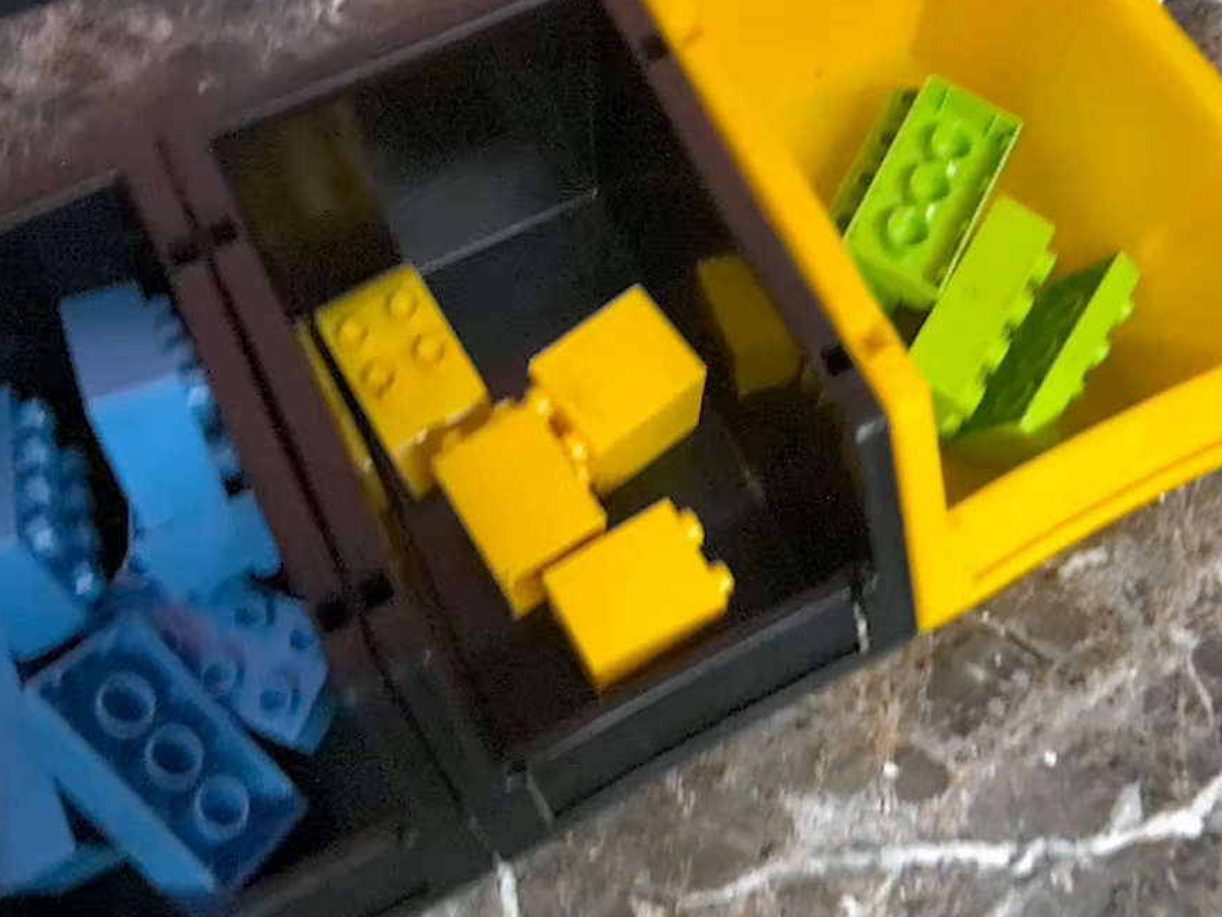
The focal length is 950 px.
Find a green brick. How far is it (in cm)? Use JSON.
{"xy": [914, 195], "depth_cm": 27.7}
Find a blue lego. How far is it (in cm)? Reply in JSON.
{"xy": [10, 495], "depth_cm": 22.9}
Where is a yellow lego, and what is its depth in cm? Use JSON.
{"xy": [632, 589], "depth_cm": 24.5}
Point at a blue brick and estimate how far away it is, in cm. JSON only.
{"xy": [133, 353], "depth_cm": 21.6}
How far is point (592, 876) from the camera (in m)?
0.261
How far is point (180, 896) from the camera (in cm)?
22.6
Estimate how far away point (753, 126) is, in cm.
22.9
